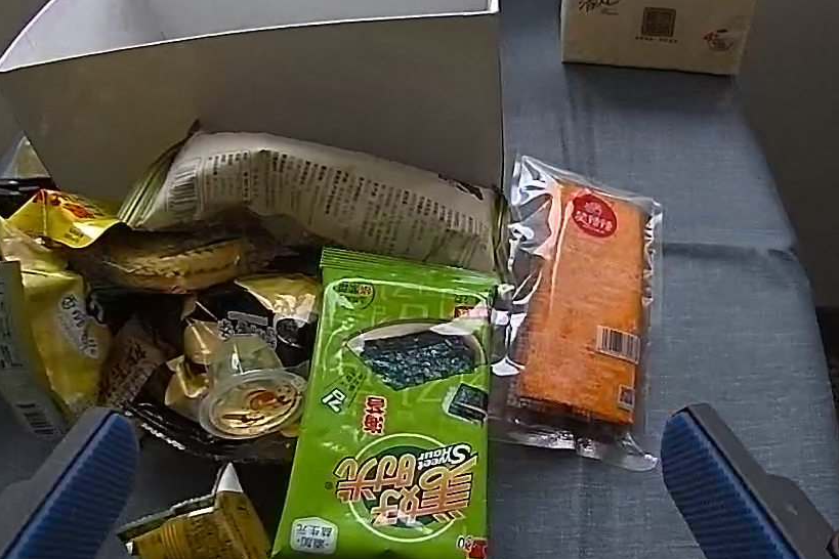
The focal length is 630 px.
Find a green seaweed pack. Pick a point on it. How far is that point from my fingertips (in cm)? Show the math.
Where the fingertips would meet: at (398, 406), depth ≈ 12.9 cm
Green seaweed pack: at (385, 497), depth ≈ 21.1 cm
Ahead = object depth - fingertip depth = 21.1 - 12.9 = 8.2 cm
Right of the fingertips ≈ -0.4 cm
Down from the fingertips ≈ 5.8 cm
Total distance = sqrt(ahead^2 + right^2 + down^2) = sqrt(8.2^2 + (-0.4)^2 + 5.8^2) = 10.1 cm
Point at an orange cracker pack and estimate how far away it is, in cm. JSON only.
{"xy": [585, 251], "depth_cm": 29.5}
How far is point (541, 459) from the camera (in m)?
0.251
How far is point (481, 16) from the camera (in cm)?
26.7
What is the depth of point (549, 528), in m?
0.231
